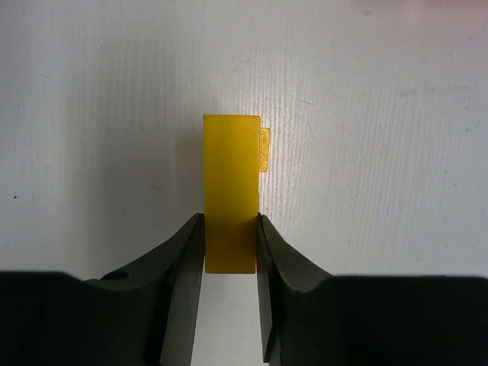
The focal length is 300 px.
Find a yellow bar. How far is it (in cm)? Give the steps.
Position in the image: (231, 136)
Opposite edges: (231, 116), (231, 272)
Apparent span = 272 - 116 = 156 px
Actual span ~ 7.2 cm
Depth = focal length * actual span / apparent span = 300 * 7.2 / 156 = 13.8 cm
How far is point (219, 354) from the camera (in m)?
0.239
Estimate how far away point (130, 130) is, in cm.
20.1
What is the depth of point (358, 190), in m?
0.229
